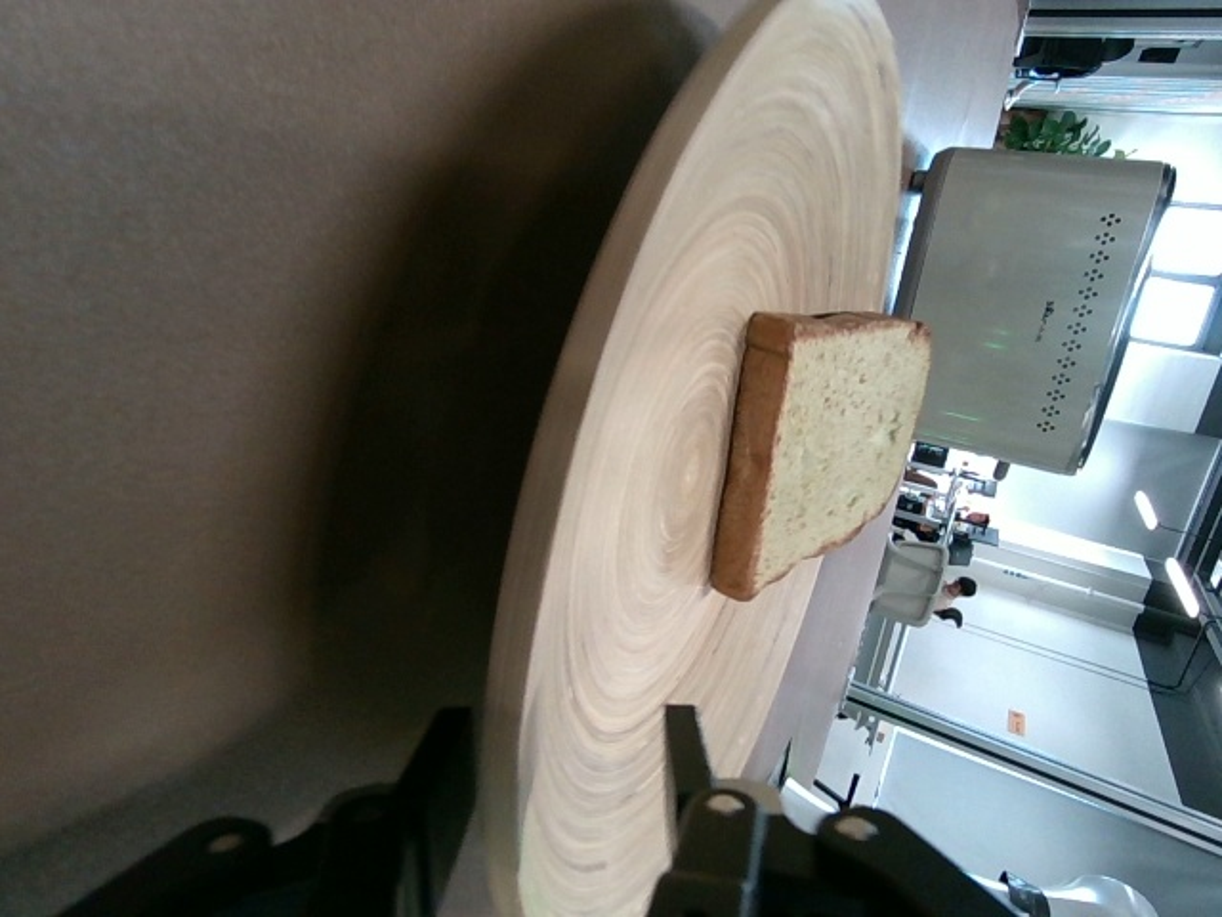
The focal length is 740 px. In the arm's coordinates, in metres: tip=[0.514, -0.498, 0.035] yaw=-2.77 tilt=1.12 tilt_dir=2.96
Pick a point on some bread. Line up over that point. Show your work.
Bread: at (829, 383)
Where the gripper would land: (437, 682)
Offset right in the picture ~ 0.173 m
Offset up in the picture ~ 0.014 m
Picture right, in the arm's axes = (cos(yaw), sin(yaw)) = (cos(-2.77), sin(-2.77)) = (-0.932, -0.363)
Picture up, in the arm's axes = (-sin(yaw), cos(yaw)) = (0.363, -0.932)
Move = offset right * picture right + offset up * picture up = 0.173 * (-0.932, -0.363) + 0.014 * (0.363, -0.932) = (-0.156, -0.076) m
Target = tip + move = (0.514, -0.498) + (-0.156, -0.076) = (0.358, -0.574) m
Distance to move = sqrt((-0.156)**2 + (-0.076)**2) = 0.174 m
Lined up already (within 0.02 m)? 0.174 >= 0.02, so no
